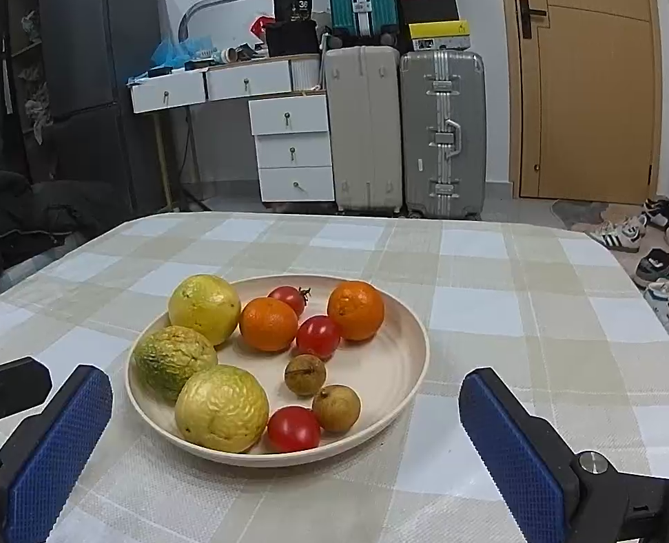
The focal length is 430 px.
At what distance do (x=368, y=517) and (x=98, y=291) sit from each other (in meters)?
0.364

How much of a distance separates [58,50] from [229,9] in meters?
1.051

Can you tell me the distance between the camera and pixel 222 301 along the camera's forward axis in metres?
0.282

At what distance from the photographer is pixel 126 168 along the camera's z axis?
2040mm

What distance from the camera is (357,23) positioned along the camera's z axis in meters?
1.579

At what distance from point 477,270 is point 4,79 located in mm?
3289

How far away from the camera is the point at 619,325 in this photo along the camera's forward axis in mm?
300

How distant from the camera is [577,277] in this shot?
38.4 centimetres

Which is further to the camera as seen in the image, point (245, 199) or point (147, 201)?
point (245, 199)

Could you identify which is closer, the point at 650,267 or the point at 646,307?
the point at 646,307

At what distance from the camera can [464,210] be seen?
177.5 centimetres

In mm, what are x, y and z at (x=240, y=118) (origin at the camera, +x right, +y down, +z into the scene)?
(-523, -880, 2263)

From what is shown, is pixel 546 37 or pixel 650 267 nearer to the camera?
pixel 650 267

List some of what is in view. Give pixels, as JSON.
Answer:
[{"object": "round cream plate", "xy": [408, 365]}]

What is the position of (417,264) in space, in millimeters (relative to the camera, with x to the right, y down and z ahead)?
(86, -7, 432)

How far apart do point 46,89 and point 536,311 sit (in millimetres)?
3015

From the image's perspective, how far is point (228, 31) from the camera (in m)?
2.094

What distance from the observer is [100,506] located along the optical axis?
0.561ft
